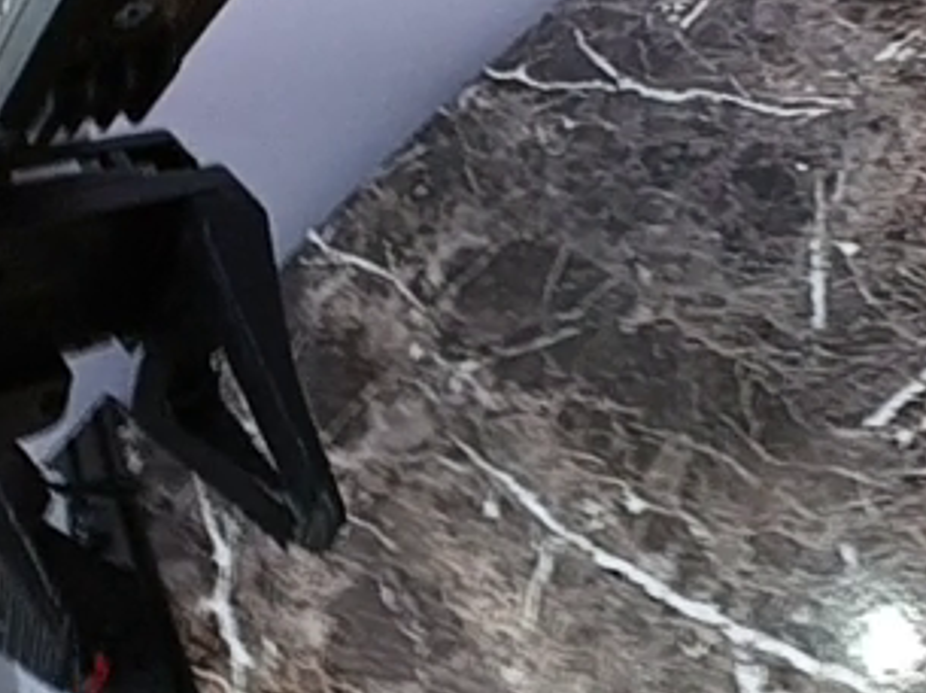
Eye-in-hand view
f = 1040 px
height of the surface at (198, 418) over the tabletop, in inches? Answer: 7.6 inches
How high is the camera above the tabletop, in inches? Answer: 12.3 inches
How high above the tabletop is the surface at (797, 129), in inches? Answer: 0.0 inches
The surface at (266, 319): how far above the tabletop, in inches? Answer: 8.2 inches
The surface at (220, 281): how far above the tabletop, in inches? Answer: 8.6 inches
